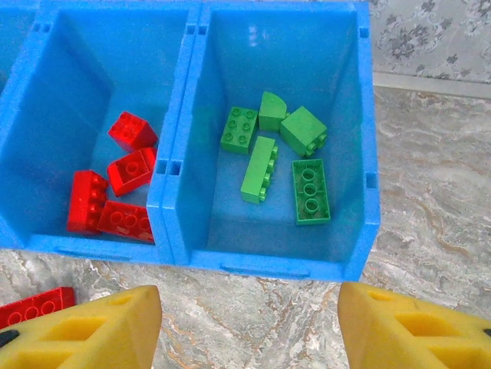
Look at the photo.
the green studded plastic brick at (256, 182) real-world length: 6.8 cm
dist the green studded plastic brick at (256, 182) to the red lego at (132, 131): 14.5 cm
